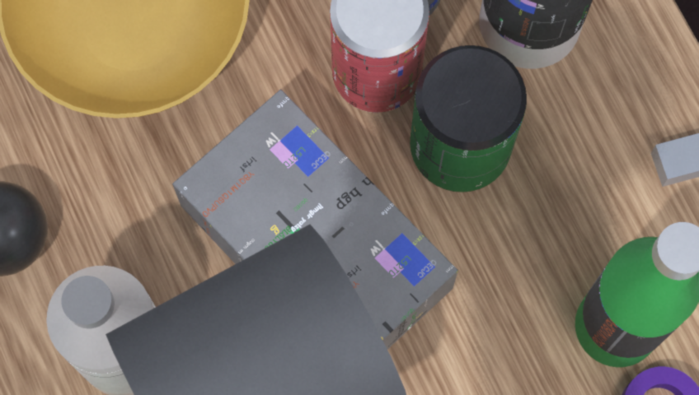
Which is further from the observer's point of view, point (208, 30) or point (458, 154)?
point (208, 30)

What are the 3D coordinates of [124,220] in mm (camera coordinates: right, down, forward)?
(-162, 16, 1136)

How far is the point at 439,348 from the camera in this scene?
3.646 ft

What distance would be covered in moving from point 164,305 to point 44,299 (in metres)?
0.469

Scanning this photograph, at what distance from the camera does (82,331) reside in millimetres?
964

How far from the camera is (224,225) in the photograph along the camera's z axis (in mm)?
1073

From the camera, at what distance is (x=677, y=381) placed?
1.086 meters

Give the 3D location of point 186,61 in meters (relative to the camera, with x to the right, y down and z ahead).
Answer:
(-0.120, -0.100, 1.161)

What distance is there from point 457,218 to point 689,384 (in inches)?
7.85

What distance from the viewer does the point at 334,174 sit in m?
1.082

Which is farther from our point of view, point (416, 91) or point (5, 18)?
point (5, 18)

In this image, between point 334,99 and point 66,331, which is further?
point 334,99

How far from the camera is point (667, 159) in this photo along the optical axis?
112.8 centimetres

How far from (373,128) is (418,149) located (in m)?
0.062

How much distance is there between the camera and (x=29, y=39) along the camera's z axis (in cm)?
114.5

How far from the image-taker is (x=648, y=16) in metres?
1.179

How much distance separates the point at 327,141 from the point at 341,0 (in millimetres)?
100
